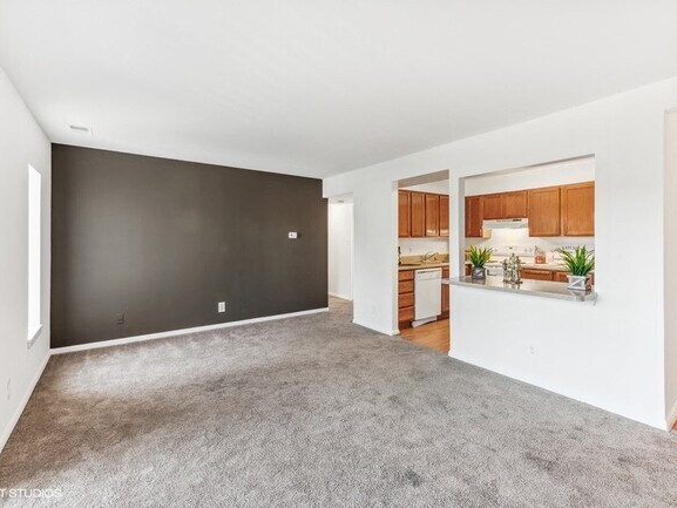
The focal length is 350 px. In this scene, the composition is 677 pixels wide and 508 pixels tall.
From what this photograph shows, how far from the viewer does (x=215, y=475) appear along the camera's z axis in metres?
1.96

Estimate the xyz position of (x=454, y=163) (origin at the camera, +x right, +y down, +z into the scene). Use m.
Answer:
(1.30, -1.01, 3.88)

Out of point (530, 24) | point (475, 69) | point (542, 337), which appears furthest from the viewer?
point (542, 337)

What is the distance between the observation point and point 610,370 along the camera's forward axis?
268 cm

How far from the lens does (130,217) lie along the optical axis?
451 cm

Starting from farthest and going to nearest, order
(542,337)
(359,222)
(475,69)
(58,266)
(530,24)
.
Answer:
1. (359,222)
2. (58,266)
3. (542,337)
4. (475,69)
5. (530,24)

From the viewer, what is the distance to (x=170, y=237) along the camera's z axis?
4.79 m

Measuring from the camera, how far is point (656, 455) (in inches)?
82.9

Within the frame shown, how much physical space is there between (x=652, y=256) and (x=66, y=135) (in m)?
5.48

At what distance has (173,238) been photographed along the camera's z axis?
4808 mm

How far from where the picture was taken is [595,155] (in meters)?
2.78

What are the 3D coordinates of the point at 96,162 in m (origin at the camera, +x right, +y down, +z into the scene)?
(-2.99, -1.13, 4.31)

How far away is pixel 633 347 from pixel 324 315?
169 inches

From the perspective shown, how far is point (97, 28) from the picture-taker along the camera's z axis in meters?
1.84

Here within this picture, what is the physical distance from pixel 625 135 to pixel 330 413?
305 cm

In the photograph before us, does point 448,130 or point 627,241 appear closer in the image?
point 627,241

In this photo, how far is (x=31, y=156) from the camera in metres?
3.09

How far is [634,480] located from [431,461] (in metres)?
1.08

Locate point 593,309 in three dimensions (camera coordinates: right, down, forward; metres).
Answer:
(2.05, 0.44, 2.78)

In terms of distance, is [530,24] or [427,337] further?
[427,337]

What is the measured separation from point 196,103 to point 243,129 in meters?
0.69

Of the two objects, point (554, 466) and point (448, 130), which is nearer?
point (554, 466)

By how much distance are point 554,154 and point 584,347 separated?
1.65 meters
